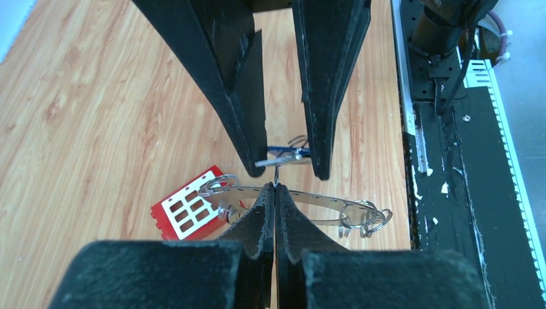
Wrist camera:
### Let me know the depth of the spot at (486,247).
It's about 12.3 in away.

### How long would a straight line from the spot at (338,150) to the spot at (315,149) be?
Somewhere around 11.1 in.

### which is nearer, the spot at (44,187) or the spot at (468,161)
The spot at (468,161) is nearer.

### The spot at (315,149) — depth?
Estimated at 4.2 in.

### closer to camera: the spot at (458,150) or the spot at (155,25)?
Looks like the spot at (155,25).

